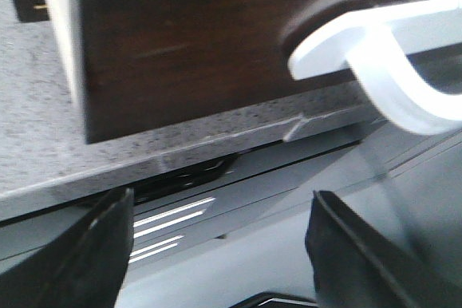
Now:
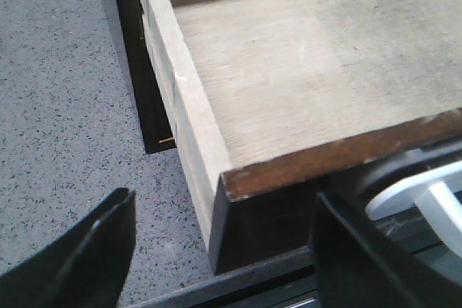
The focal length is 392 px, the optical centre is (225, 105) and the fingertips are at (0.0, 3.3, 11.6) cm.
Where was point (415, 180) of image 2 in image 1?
[355, 21]
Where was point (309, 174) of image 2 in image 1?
out of view
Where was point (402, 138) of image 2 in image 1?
out of view
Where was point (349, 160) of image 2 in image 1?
out of view
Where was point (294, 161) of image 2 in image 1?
out of view
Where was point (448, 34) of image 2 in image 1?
out of view
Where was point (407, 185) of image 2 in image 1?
[345, 26]
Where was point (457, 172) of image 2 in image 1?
[407, 18]
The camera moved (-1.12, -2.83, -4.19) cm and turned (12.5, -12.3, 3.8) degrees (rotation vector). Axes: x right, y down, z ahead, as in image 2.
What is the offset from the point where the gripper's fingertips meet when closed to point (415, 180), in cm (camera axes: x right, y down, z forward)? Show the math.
Same point in image 1: (355, 21)
Lens distortion: small
With the camera's turn undone = (355, 21) rotated by (-12.5, 12.3, -3.8) degrees = (449, 92)
Shift in y = 92 − 180 = -88 px
Pixels from centre = 92 − 105 = -13 px
Depth = (focal length × move down − pixels from centre × move ahead) / shift = (392 × (-2.83) − (-13) × (-4.19)) / (-88) = (-1109.36 − 54.47) / (-88) = -1163.83 / (-88) = 13.2 cm
Right of the camera = (x − centre x) × depth / focal length = (415 − 225) × 13.2 / 392 = 6.4 cm
Down from the camera = (y − centre y) × depth / focal length = (180 − 105) × 13.2 / 392 = 2.5 cm
Offset = (right, down, depth) − fingertips = (6.4, 2.5, 13.2) − (0.0, 3.3, 11.6) = (6.4, -0.8, 1.6) cm
Between the fingers? no
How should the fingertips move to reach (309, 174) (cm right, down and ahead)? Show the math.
Same point in image 1: out of view, so can't triangulate
Estimated depth ≈ 10.9 cm
Right of the camera = (x − centre x) × depth / focal length = (309 − 225) × 10.9 / 392 = 2.3 cm
Down from the camera = (y − centre y) × depth / focal length = (174 − 105) × 10.9 / 392 = 1.9 cm
Offset = (right, down, depth) − fingertips = (2.3, 1.9, 10.9) − (0.0, 3.3, 11.6) = (2.3, -1.4, -0.7) cm
Between the fingers? maybe
